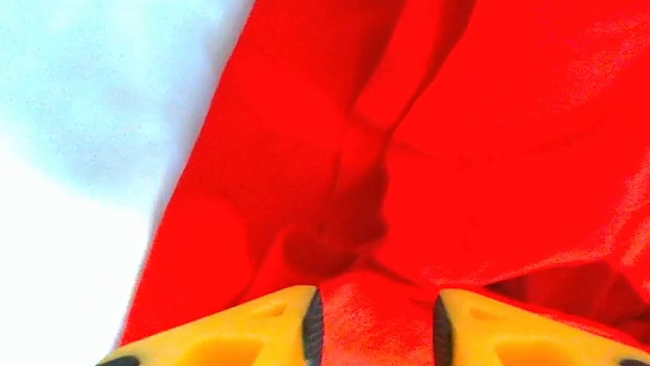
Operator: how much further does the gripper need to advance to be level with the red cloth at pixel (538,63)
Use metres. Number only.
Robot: 0.057
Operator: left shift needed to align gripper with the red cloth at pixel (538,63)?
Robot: no
